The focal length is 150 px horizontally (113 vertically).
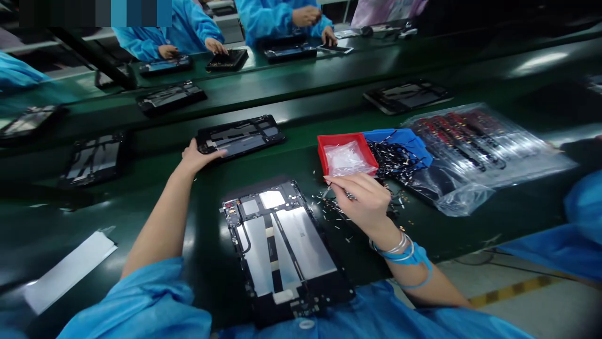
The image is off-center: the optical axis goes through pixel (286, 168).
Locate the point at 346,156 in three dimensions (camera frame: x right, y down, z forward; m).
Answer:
(0.143, -0.038, 0.349)

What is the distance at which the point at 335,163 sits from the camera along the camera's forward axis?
1.059ft

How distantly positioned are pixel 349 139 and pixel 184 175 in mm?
391

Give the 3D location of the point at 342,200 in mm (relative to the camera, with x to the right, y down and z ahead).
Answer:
(82, 63, 216)

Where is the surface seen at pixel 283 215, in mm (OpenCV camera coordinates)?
(-5, 114, 267)

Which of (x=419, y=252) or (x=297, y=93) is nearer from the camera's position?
(x=419, y=252)

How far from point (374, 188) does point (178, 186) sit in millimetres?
329

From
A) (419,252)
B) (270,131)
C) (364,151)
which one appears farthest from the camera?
(270,131)

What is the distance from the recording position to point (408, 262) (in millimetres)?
207

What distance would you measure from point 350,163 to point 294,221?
20.8 centimetres

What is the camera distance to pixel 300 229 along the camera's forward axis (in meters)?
0.254

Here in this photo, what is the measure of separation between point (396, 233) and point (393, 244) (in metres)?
0.024

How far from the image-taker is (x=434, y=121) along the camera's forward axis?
1.257 feet

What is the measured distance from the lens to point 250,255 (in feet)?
0.812

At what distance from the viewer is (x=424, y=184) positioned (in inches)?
12.12

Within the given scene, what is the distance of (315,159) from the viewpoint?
1.281 ft

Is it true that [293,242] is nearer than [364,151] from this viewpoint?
Yes

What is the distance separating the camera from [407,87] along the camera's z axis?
19.67 inches

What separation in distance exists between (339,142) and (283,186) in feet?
0.701

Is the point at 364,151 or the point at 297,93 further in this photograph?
the point at 297,93

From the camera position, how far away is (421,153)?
12.55 inches

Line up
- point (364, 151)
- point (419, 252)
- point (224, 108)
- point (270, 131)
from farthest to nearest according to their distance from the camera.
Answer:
point (224, 108) → point (270, 131) → point (364, 151) → point (419, 252)

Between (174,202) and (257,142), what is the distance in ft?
0.859
